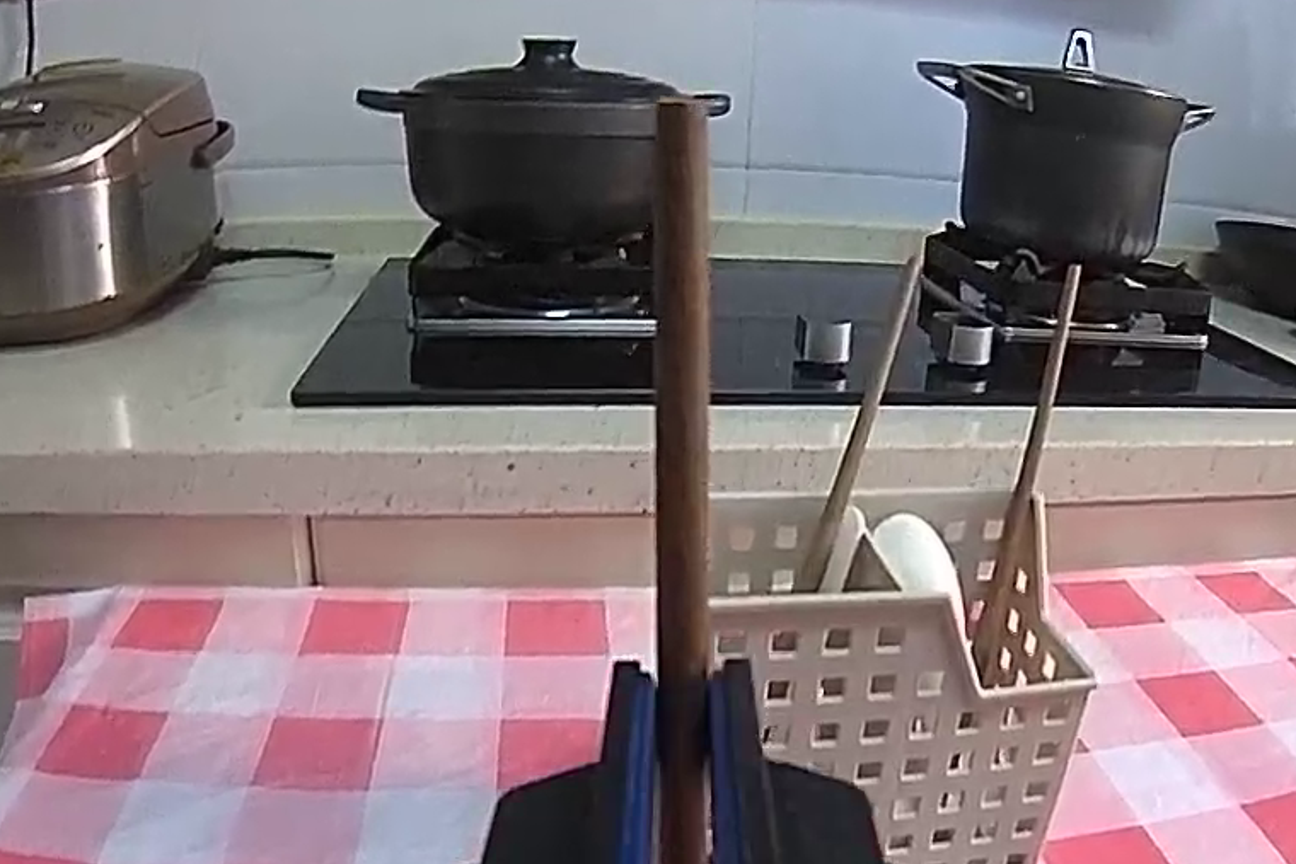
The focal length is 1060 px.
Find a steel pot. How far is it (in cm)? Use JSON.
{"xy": [539, 150], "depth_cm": 73.8}
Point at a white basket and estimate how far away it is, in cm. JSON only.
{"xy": [872, 697], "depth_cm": 33.1}
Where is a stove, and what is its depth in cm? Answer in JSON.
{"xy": [445, 328], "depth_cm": 76.1}
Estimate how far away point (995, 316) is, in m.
0.85
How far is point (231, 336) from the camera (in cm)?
77.1
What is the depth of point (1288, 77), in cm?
117.3
